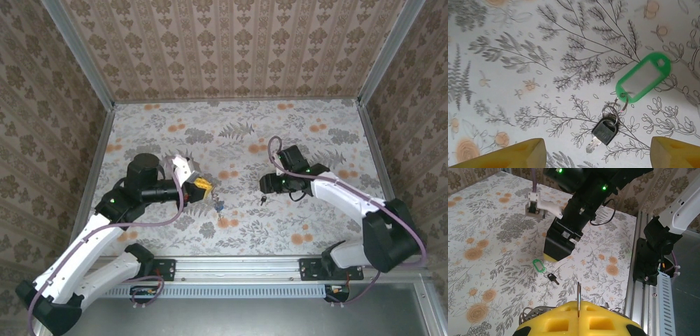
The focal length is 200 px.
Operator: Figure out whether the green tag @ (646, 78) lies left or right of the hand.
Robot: right
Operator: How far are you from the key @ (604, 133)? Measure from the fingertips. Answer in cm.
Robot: around 7.2 cm
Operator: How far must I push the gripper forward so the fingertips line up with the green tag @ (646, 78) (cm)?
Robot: around 6.8 cm
